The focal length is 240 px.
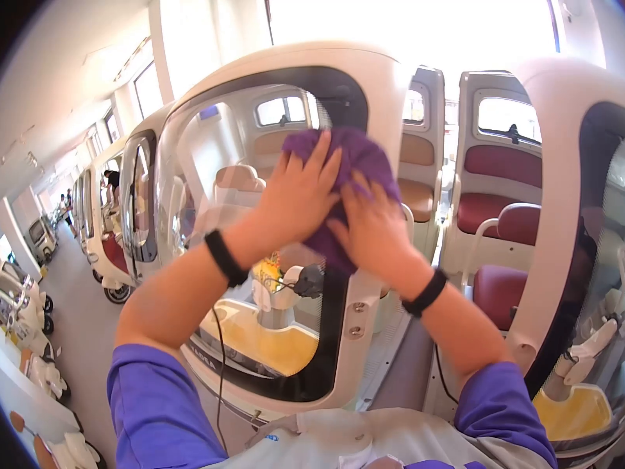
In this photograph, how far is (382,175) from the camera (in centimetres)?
32.5

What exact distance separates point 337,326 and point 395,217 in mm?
217

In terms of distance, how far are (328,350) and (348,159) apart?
33.6 cm

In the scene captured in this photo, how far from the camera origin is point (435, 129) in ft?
4.298

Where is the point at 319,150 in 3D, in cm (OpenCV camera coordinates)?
(0.9, -11.5, 31.3)

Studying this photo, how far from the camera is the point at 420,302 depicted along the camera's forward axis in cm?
27.0

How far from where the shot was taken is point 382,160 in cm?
31.7

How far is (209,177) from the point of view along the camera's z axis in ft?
7.472

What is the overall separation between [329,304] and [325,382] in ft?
0.694

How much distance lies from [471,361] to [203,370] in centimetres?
69.7

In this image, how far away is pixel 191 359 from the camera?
2.099 ft

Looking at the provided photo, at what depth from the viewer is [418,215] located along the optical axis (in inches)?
53.88

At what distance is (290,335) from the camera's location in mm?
720

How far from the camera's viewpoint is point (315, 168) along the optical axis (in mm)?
307

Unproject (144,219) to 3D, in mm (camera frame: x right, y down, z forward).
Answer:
(-966, -93, 1130)

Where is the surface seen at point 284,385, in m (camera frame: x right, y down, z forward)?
(-0.101, 0.497, 0.680)
